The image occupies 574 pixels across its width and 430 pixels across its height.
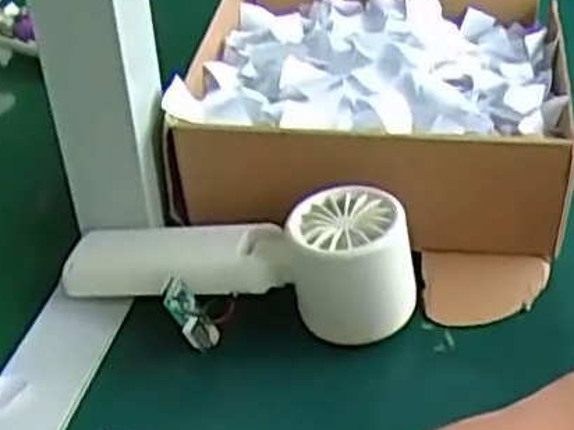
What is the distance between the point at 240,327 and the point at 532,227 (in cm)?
15.6

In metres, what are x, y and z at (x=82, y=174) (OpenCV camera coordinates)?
(-0.099, -0.020, 0.444)

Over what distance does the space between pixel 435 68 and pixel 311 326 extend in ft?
0.581

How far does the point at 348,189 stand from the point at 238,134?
61 mm

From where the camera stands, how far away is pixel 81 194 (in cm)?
45.0

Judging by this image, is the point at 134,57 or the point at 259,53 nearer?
the point at 134,57

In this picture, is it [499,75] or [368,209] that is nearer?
[368,209]

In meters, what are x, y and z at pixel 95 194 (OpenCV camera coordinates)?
(-0.094, -0.010, 0.449)

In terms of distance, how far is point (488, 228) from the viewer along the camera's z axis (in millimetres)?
441

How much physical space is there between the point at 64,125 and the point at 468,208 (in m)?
0.201

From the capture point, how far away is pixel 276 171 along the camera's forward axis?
0.439 metres

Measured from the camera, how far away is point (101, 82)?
1.356 feet

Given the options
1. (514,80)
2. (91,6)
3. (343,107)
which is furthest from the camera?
(514,80)

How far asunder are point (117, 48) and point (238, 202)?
0.329ft

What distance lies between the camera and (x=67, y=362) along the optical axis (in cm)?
40.3

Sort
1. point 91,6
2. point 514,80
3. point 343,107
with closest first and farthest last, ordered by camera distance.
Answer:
point 91,6 < point 343,107 < point 514,80

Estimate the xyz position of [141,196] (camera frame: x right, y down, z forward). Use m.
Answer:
(-0.071, -0.009, 0.445)

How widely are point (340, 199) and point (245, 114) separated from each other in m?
0.074

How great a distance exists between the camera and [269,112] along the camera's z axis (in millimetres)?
448

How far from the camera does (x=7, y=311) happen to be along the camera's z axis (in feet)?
1.870

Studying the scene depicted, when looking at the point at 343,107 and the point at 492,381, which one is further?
the point at 343,107

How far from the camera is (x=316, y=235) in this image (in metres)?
0.388

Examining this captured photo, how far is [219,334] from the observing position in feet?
1.334
